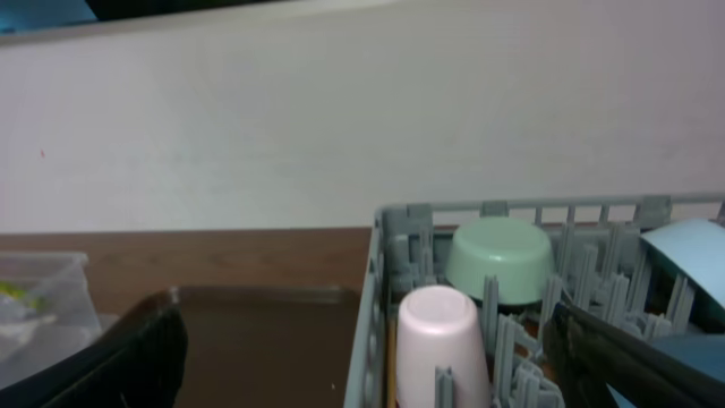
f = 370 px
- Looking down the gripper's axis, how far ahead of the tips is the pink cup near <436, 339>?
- 11.8 cm
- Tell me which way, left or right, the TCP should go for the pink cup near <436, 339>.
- Right
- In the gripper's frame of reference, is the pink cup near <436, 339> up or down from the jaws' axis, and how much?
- 11.9 cm down
